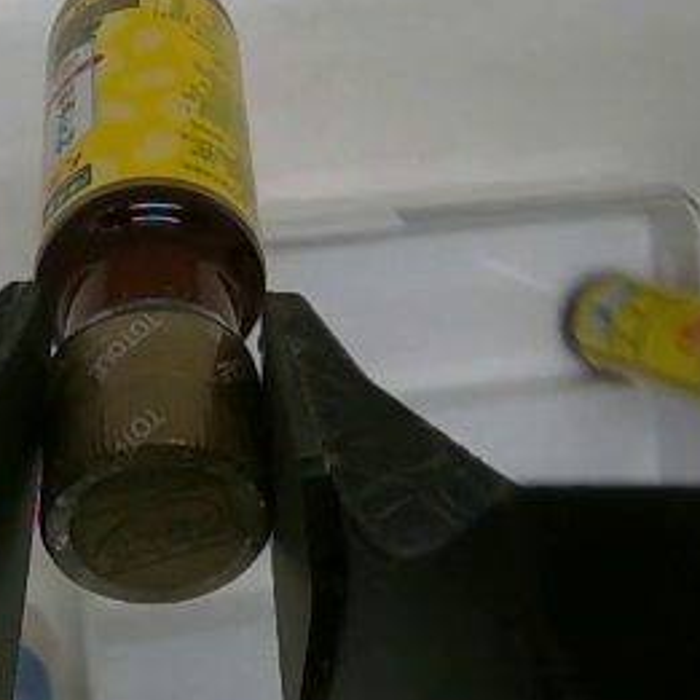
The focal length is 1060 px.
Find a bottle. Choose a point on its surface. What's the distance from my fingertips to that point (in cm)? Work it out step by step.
Where the fingertips would meet: pixel (156, 314), depth ~ 14.9 cm
Bottle: pixel (151, 253), depth ~ 14.6 cm
Ahead = object depth - fingertip depth = 14.6 - 14.9 = -0.3 cm
Right of the fingertips ~ -0.1 cm
Down from the fingertips ~ -0.9 cm
Total distance = sqrt(ahead**2 + right**2 + down**2) = sqrt((-0.3)**2 + (-0.1)**2 + (-0.9)**2) = 1.0 cm
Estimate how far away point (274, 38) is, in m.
0.450
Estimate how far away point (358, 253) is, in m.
0.454
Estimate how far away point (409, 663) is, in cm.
5.2
